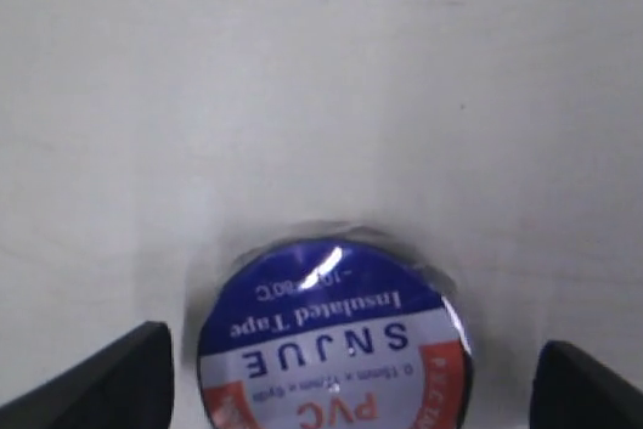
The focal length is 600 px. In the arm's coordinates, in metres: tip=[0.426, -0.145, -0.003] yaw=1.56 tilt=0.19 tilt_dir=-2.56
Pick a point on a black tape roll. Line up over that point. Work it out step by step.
Black tape roll: at (333, 373)
Going straight down, the gripper lands at: (349, 394)
Error right in the image ≈ -0.003 m
Error up in the image ≈ 0.008 m
Image right, in the arm's axes = (cos(yaw), sin(yaw)) = (cos(1.56), sin(1.56)) = (0.011, 1.000)
Image up, in the arm's axes = (-sin(yaw), cos(yaw)) = (-1.000, 0.011)
Move = error right × image right + error up × image up = -0.003 × (0.011, 1.000) + 0.008 × (-1.000, 0.011) = (-0.008, -0.003) m
New position = tip + move = (0.426, -0.145) + (-0.008, -0.003) = (0.418, -0.148) m
Distance to move = √((-0.008)² + (-0.003)²) = 0.009 m
Lined up to begin with (within 0.02 m)? 0.009 < 0.02, so yes
